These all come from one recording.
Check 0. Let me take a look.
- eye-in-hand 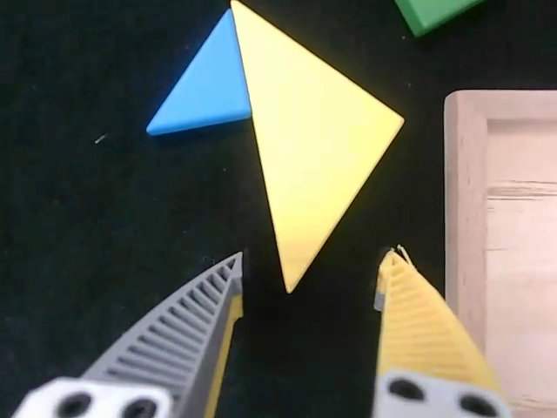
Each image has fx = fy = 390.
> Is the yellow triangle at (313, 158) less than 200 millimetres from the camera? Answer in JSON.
{"answer": true}
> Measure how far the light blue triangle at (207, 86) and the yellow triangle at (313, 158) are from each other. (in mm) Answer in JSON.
{"answer_mm": 42}
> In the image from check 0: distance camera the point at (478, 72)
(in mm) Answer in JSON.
{"answer_mm": 136}
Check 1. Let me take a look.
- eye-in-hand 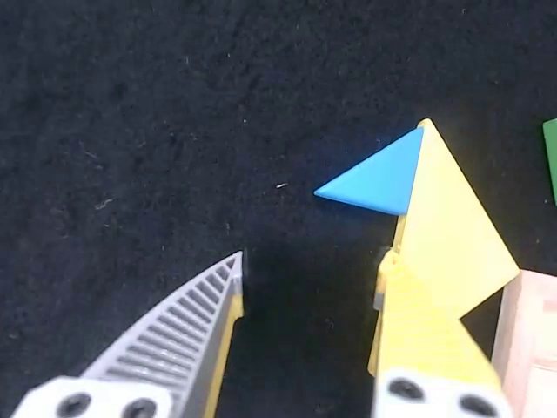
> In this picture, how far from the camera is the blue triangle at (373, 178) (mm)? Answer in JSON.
{"answer_mm": 146}
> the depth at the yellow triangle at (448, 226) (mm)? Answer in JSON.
{"answer_mm": 151}
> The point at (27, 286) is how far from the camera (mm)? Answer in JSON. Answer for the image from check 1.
{"answer_mm": 133}
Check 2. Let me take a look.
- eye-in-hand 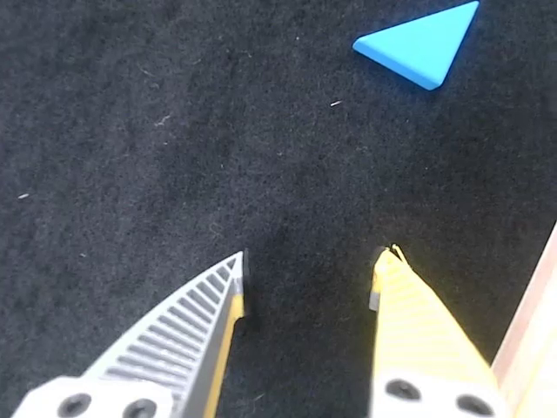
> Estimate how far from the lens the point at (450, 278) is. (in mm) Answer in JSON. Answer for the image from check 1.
{"answer_mm": 150}
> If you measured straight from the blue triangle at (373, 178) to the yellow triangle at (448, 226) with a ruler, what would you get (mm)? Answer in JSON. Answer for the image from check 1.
{"answer_mm": 35}
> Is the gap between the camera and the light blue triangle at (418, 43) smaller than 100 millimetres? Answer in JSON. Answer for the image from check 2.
{"answer": false}
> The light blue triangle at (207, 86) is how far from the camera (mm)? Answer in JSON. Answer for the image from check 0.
{"answer_mm": 129}
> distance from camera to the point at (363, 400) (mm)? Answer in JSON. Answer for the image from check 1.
{"answer_mm": 144}
